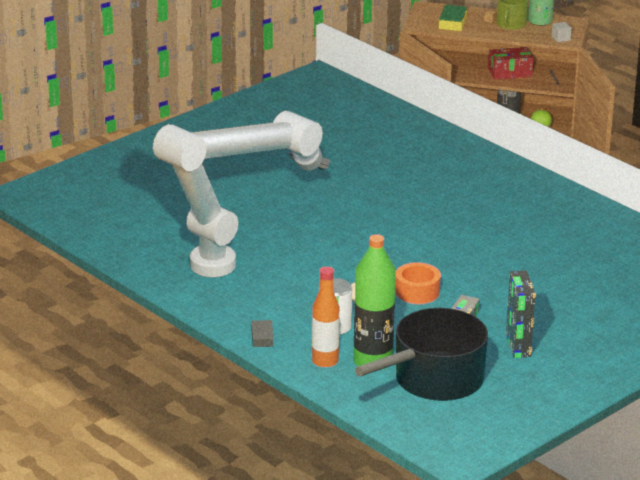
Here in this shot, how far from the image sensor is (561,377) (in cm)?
506.4

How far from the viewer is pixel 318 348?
506.7cm

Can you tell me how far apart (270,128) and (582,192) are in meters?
0.922

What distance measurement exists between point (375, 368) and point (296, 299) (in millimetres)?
527

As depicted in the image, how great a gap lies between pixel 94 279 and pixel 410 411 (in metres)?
2.371

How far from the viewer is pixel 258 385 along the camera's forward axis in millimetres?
6631

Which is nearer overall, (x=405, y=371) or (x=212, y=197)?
(x=405, y=371)

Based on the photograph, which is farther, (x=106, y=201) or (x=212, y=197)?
(x=106, y=201)

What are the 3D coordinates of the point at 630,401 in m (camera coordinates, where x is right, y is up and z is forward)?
(0.677, -0.352, 5.026)

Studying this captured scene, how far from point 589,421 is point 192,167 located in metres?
1.056

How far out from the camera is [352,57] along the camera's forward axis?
6326 mm

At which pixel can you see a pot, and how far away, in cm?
[437, 354], 513.0 cm

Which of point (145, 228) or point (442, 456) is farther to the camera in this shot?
point (145, 228)

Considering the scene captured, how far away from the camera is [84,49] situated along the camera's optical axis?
7.764m

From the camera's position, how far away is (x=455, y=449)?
15.824ft

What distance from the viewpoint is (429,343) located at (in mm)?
5129

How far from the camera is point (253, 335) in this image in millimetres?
5153

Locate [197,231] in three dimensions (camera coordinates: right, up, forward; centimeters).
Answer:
(-28.6, 2.0, 538.1)
